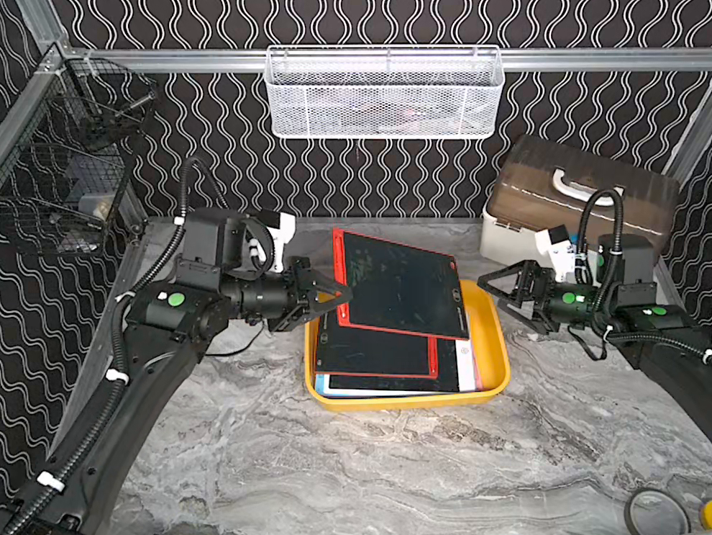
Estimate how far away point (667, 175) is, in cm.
114.5
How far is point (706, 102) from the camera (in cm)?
101.9
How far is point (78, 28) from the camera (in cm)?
92.3
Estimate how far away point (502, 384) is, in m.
0.894
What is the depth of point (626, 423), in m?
0.927
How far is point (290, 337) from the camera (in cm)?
103.1
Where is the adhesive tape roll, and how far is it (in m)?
(650, 512), 0.834 m
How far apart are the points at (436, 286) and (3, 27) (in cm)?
77.0
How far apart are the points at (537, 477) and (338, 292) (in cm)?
46.6
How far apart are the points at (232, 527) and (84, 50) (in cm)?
83.9
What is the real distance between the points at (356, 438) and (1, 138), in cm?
71.2
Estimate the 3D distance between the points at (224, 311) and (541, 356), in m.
0.676
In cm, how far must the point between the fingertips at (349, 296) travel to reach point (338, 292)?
1.6
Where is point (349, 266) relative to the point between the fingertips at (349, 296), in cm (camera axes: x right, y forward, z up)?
-0.1, 2.7, 4.0
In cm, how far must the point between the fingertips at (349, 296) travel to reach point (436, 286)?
16.3
